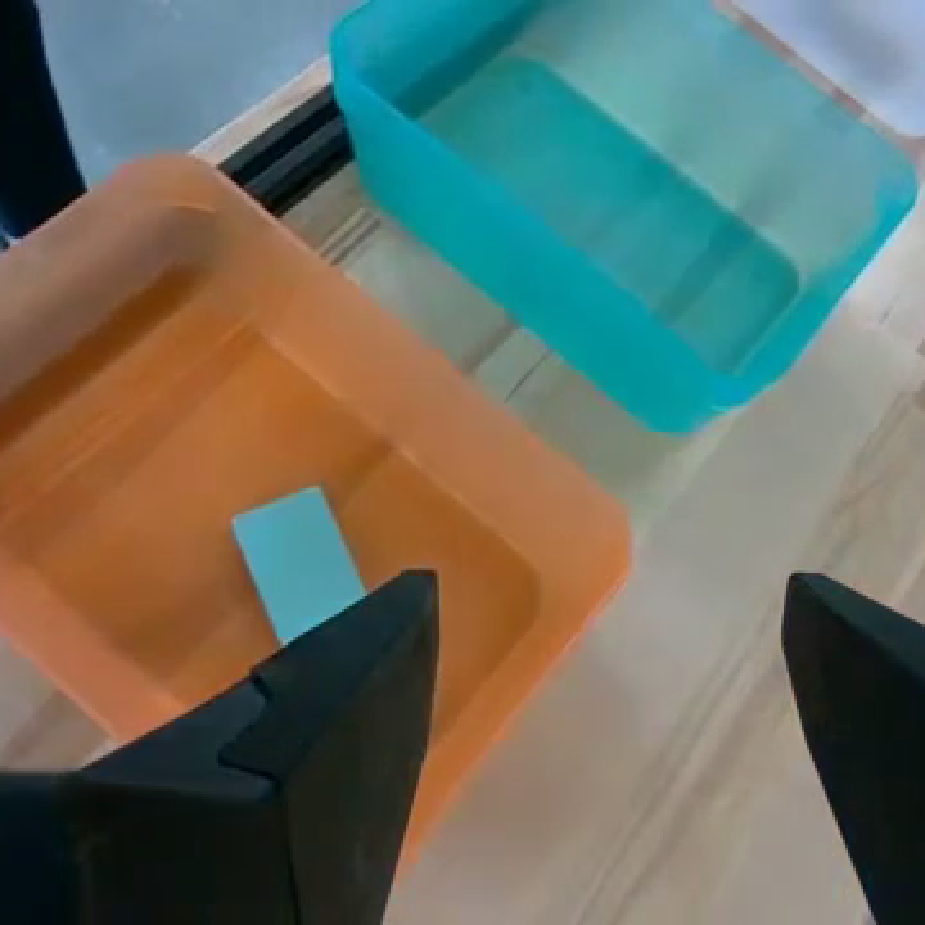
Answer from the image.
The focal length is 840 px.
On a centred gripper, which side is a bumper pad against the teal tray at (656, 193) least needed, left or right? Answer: left
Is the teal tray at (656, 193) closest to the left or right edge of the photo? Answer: right
